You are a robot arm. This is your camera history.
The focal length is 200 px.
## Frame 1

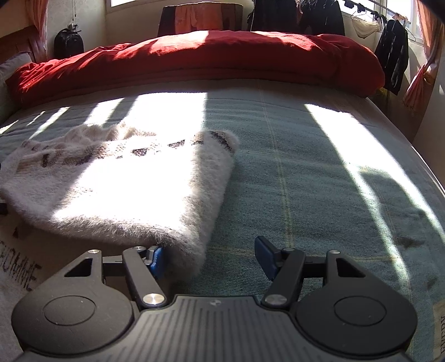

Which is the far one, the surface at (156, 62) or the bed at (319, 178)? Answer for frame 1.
the surface at (156, 62)
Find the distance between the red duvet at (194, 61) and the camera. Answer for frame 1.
21.1 inches
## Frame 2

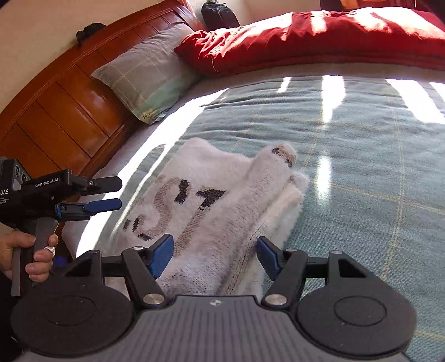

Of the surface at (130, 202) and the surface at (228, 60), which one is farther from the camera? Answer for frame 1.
the surface at (228, 60)
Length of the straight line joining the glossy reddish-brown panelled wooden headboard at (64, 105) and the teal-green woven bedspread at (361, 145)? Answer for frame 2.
38.4 inches
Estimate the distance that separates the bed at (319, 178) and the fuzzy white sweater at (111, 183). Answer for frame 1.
10.0 inches
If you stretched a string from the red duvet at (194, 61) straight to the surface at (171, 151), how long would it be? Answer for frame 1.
18.3 inches
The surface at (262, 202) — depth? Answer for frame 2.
7.0 inches
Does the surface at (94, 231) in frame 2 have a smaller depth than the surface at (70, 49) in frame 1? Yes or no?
yes
